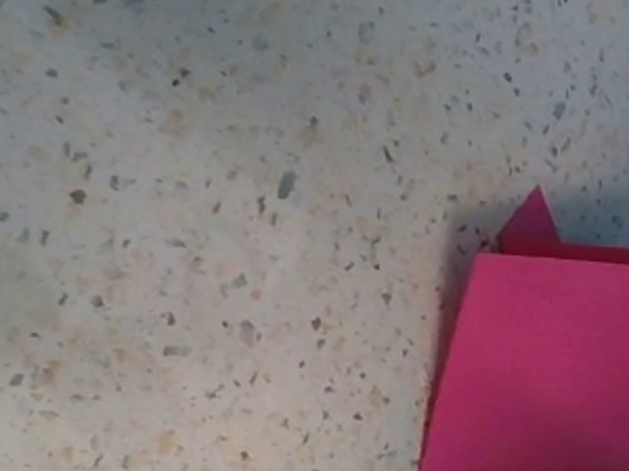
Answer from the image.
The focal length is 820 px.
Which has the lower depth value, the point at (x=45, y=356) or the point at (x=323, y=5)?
point at (x=45, y=356)
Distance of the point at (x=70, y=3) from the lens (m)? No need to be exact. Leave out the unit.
0.12
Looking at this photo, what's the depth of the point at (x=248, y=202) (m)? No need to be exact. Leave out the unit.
0.15
